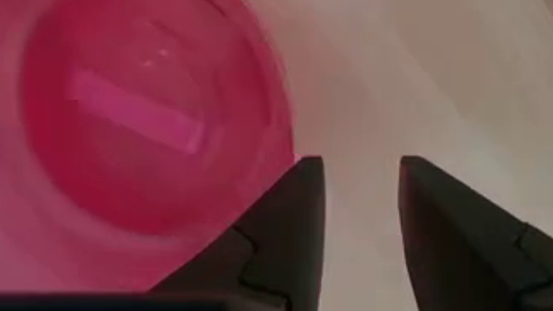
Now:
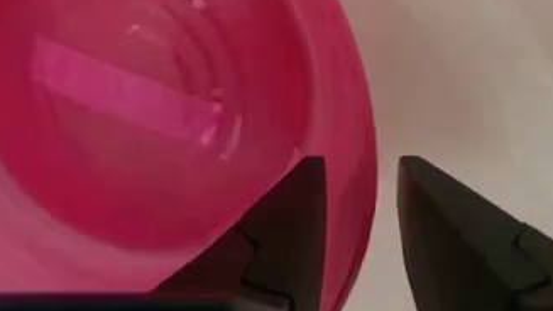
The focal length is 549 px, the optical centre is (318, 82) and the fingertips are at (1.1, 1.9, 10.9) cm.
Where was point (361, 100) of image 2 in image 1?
[286, 118]
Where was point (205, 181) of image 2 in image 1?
[193, 178]
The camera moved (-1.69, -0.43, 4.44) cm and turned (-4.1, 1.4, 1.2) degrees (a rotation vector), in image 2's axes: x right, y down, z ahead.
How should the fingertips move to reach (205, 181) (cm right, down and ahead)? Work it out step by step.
In image 1: (193, 178)
Lens distortion: small
Corrected for the turn = (193, 178) rotated by (4.1, -1.4, -1.2) degrees = (182, 141)
Parallax in y = 141 - 181 = -40 px
Pixels from centre = 141 - 82 = 59 px
Depth = (focal length × move down - pixels from centre × move ahead) / parallax = (549 × (-0.43) - 59 × 4.44) / (-40) = (-236.07 - 261.96) / (-40) = -498.03 / (-40) = 12.5 cm
Right of the camera = (x - centre x) × depth / focal length = (205 - 318) × 12.5 / 549 = -2.6 cm
Down from the camera = (y - centre y) × depth / focal length = (181 - 82) × 12.5 / 549 = 2.3 cm
Offset = (right, down, depth) - fingertips = (-2.6, 2.3, 12.5) - (1.1, 1.9, 10.9) = (-3.7, 0.4, 1.6) cm
Would closing now pinch that exact spot? maybe
